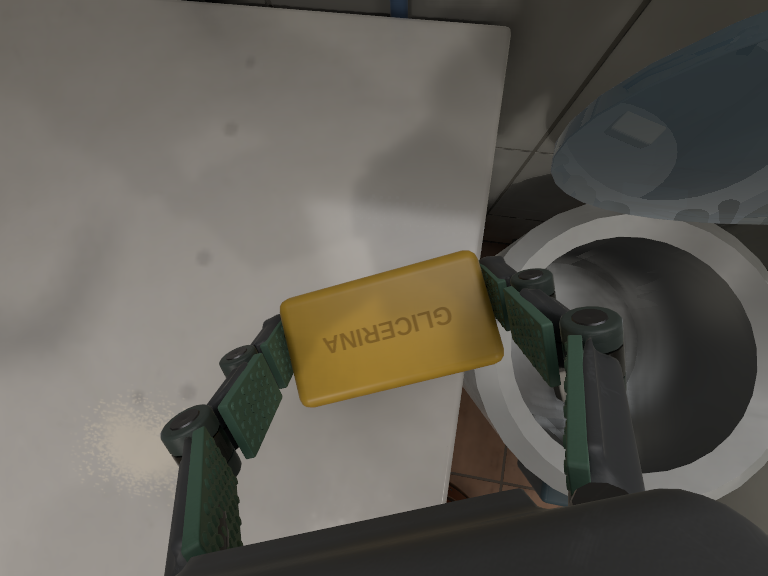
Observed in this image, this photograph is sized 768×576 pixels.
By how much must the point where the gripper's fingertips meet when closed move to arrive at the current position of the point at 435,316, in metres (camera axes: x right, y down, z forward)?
(0.023, -0.002, -0.012)

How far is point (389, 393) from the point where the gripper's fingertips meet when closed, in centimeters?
12.8

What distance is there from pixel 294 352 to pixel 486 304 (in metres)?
0.09

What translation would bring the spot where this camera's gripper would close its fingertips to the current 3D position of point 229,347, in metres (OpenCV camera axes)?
(-0.130, 0.034, 0.121)

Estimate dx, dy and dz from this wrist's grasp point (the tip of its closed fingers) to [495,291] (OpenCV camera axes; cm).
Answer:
(4.6, -1.4, -2.3)

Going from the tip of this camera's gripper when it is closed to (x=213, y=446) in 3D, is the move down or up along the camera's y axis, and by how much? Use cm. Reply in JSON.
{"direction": "down", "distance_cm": 3.4}

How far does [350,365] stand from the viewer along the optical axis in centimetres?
16.2

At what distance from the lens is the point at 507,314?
148mm

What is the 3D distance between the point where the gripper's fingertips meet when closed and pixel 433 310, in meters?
0.03

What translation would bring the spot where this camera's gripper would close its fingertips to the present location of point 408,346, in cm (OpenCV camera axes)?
(1.0, 1.1, -1.1)

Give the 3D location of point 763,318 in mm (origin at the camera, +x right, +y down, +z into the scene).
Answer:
(469, 38, 429)

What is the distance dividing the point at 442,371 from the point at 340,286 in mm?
62

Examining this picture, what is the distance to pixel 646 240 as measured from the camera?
1.514 ft

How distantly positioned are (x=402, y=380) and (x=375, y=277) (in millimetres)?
49

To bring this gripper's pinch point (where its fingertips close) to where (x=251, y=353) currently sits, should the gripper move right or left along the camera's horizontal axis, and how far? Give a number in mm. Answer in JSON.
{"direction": "left", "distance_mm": 57}

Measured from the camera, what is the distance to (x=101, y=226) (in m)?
0.31

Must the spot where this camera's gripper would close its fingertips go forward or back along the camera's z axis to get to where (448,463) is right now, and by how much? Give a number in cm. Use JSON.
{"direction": "forward", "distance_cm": 10.1}

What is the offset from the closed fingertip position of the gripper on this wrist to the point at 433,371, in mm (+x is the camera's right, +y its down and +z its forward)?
(22, 22, -12)

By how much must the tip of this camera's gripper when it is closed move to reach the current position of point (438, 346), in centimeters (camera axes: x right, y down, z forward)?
(2.4, 1.1, -1.2)

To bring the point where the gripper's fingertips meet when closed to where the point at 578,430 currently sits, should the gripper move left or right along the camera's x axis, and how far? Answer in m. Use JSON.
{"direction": "right", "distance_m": 0.037}
